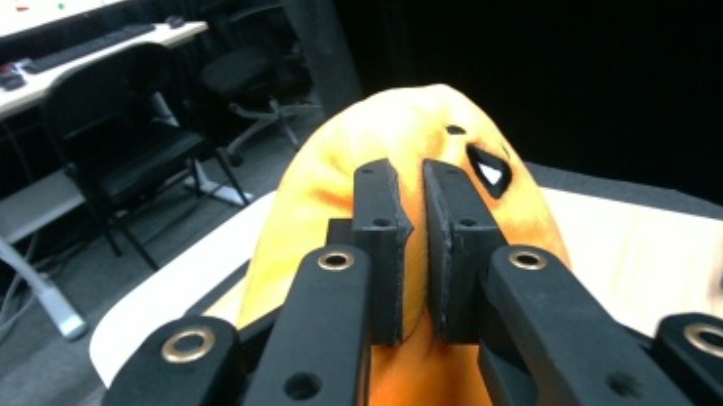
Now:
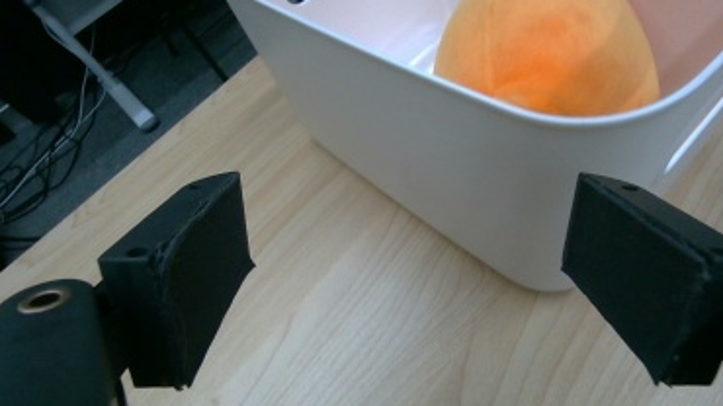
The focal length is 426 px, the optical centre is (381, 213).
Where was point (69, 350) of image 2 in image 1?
on the gripper
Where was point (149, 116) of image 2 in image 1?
[78, 322]
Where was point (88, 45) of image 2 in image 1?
[25, 251]
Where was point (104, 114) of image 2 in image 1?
[27, 321]
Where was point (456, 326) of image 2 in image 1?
out of view
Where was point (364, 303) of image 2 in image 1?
out of view
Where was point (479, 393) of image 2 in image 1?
out of view
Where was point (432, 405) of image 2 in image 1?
out of view
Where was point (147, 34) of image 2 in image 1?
[92, 234]
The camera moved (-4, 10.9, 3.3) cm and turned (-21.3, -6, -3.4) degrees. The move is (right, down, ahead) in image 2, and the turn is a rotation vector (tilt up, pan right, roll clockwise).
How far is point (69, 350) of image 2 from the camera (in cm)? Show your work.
Same point in image 1: it moves with the camera, so can't triangulate
Depth ≈ 5.6 cm
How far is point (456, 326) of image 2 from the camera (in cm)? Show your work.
Same point in image 1: out of view, so can't triangulate
Depth ≈ 24.3 cm
